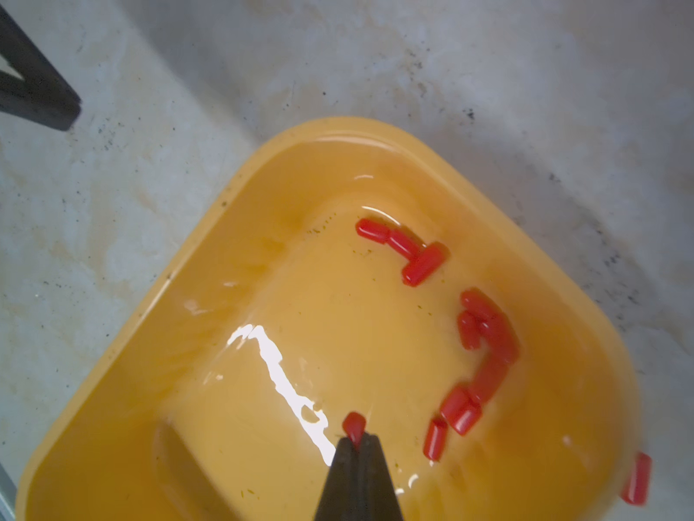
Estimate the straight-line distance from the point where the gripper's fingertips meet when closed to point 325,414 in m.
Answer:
0.083

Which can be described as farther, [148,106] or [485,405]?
[148,106]

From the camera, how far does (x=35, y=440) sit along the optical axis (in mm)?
216

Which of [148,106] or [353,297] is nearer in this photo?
[353,297]

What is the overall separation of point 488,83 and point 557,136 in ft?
0.142

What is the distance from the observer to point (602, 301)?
141mm

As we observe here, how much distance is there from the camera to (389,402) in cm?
16.0

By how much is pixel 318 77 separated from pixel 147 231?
0.456 ft

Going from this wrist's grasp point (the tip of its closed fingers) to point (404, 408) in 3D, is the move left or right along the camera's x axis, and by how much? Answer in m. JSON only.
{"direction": "right", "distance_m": 0.027}

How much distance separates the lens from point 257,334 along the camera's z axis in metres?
0.175

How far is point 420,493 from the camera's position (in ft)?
0.515

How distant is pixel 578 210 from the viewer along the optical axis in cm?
14.3

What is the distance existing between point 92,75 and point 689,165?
1.116 feet

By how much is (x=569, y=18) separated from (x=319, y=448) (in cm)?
25.0

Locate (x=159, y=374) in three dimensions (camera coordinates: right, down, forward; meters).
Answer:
(-0.101, 0.058, 0.159)

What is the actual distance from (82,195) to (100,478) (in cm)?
16.2

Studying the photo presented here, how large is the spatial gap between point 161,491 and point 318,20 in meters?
0.282

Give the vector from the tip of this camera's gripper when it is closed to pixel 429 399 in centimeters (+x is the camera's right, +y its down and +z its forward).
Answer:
(4.1, 1.6, 6.2)

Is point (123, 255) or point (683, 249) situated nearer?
point (683, 249)

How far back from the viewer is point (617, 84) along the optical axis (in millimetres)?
139

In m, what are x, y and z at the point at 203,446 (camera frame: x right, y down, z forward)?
(-0.091, 0.110, 0.184)

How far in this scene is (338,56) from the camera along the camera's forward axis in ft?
0.550

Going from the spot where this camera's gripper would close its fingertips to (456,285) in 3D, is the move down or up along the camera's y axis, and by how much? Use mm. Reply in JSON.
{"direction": "up", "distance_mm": 42}

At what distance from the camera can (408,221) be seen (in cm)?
15.5

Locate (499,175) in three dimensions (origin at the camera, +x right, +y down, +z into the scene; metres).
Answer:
(0.080, -0.041, 0.150)
